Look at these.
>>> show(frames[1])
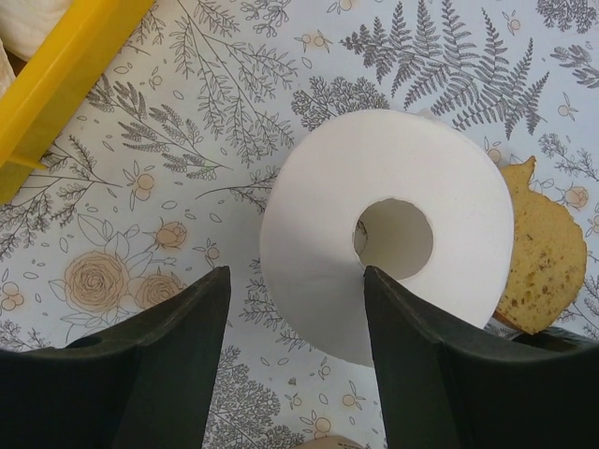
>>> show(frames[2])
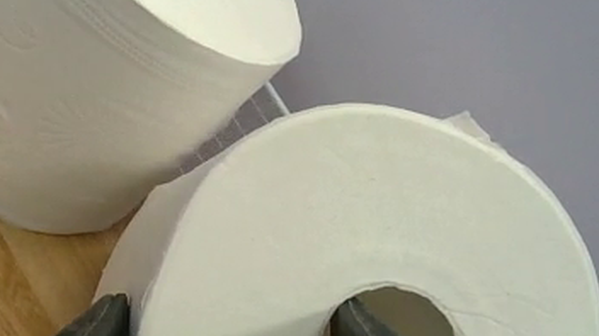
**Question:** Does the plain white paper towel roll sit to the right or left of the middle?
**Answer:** Left.

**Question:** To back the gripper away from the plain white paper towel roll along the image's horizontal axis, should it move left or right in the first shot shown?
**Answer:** Left.

